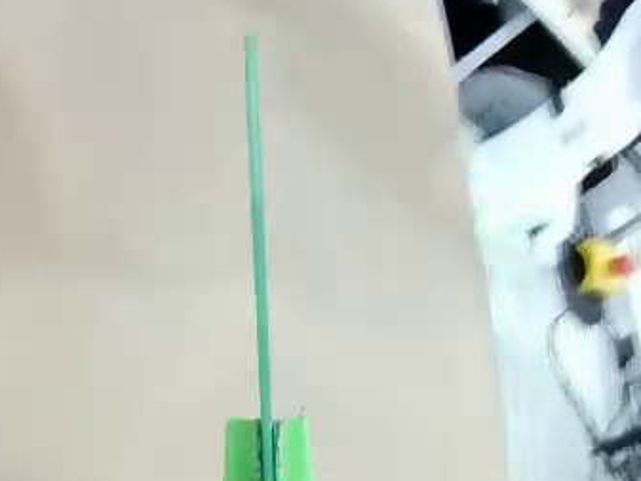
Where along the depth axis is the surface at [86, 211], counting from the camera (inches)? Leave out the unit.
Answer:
12.9
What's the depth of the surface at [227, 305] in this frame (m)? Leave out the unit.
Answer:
0.359
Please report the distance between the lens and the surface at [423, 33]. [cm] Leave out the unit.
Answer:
75.3
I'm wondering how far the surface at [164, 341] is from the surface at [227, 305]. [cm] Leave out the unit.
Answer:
4.9
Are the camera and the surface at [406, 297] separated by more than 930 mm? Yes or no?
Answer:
No
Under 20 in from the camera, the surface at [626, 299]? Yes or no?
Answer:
No
